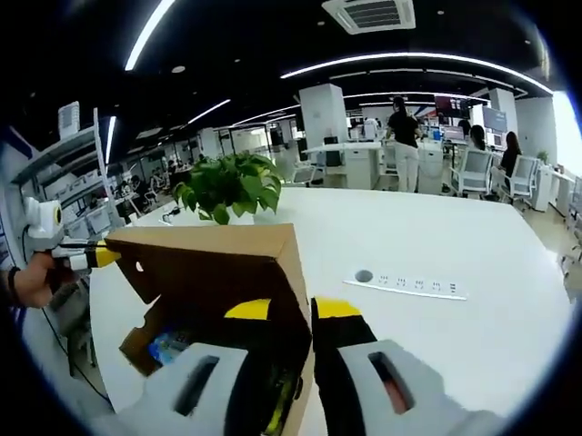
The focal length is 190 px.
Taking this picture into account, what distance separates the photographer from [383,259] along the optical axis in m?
0.42

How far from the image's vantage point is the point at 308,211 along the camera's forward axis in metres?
0.77

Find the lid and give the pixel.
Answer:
(218, 263)

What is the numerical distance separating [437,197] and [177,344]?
0.99 meters

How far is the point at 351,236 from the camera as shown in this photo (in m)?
0.55

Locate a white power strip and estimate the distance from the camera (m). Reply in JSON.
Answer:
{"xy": [405, 286], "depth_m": 0.328}

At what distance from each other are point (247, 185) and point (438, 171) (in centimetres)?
272.5

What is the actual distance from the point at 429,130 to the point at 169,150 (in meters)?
7.53

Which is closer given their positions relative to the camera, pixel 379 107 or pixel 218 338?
pixel 218 338

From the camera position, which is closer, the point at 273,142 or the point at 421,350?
the point at 421,350

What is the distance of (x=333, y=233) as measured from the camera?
57.8 cm

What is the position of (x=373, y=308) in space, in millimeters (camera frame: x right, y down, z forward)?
(152, 176, 305)

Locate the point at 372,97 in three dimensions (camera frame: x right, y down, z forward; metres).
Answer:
(2.509, -3.653, 4.797)

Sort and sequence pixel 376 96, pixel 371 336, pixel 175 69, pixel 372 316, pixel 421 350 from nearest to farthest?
pixel 371 336 → pixel 421 350 → pixel 372 316 → pixel 175 69 → pixel 376 96

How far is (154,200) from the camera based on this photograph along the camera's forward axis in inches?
172.66

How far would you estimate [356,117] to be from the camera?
17.449 ft

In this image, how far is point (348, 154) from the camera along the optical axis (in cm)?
287.2

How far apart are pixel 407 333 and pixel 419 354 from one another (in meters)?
0.05

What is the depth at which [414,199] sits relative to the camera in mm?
694
